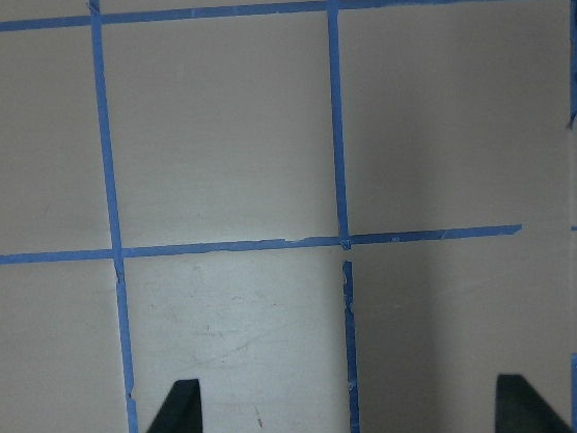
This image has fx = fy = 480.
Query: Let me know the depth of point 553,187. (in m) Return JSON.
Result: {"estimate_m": 0.49}
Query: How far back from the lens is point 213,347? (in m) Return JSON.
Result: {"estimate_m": 0.52}
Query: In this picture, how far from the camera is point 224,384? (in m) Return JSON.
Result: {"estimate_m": 0.52}
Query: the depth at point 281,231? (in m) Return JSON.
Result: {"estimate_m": 0.51}
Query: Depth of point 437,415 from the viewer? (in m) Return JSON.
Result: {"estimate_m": 0.52}
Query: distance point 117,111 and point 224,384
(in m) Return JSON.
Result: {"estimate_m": 0.31}
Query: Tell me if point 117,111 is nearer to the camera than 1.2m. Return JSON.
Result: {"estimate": true}
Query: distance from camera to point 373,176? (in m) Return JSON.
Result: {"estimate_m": 0.50}
